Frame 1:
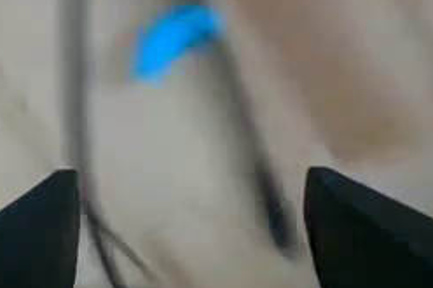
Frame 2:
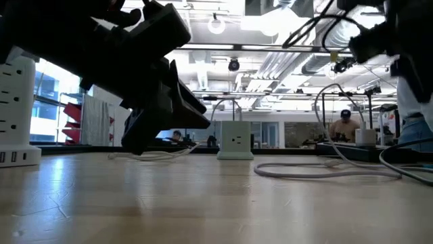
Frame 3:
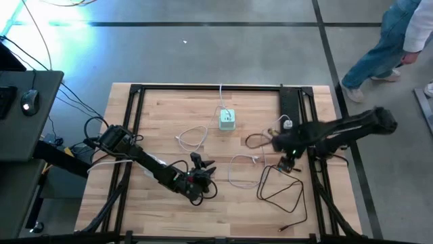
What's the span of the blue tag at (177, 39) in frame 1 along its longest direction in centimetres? 3.7
